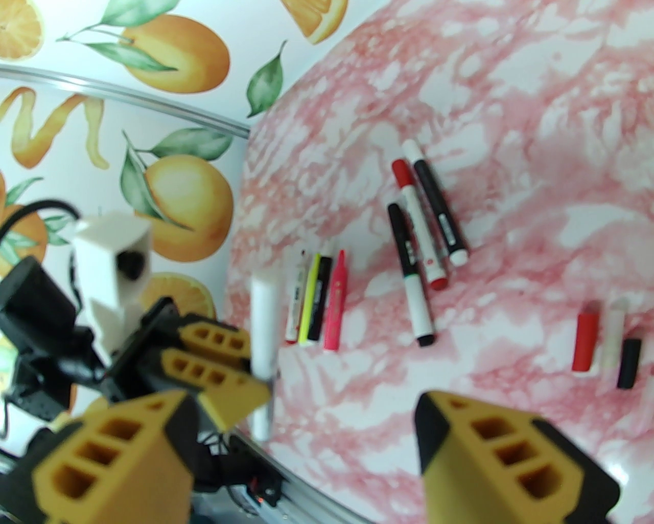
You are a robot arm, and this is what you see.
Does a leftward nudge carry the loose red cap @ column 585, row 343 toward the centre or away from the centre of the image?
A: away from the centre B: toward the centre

B

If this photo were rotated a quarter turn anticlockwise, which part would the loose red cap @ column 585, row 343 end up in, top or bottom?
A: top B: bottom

A

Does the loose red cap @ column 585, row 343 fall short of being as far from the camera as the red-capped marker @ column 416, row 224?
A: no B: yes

B

